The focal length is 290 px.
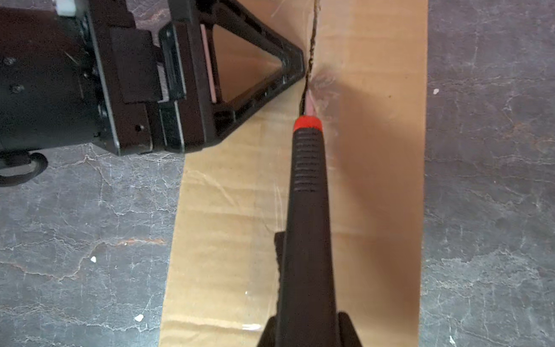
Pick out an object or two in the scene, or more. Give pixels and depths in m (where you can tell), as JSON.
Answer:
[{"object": "cutter", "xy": [309, 177]}, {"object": "express box", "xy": [379, 194], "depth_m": 0.146}, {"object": "blade", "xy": [309, 105], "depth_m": 0.153}]

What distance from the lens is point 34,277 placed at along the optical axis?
0.345m

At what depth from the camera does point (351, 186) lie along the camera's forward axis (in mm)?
147

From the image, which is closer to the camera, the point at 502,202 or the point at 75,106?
the point at 75,106

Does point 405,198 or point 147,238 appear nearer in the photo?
point 405,198

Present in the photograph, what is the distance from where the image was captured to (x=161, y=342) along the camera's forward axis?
15.1cm

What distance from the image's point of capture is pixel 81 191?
35.2cm

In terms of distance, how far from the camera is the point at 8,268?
1.152 feet

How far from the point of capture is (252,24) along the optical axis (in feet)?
0.455

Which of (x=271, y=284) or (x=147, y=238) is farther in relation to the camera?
(x=147, y=238)

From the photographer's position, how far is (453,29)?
317 millimetres

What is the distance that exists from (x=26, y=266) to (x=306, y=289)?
40.1 cm

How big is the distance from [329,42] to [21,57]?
0.445ft

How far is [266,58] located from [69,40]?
3.50 inches

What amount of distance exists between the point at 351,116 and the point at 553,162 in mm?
288

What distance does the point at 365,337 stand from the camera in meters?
0.138

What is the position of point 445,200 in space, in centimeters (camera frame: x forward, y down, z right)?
(29.2, 2.7, 18.0)

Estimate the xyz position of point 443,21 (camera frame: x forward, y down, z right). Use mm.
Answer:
(320, -168, 197)
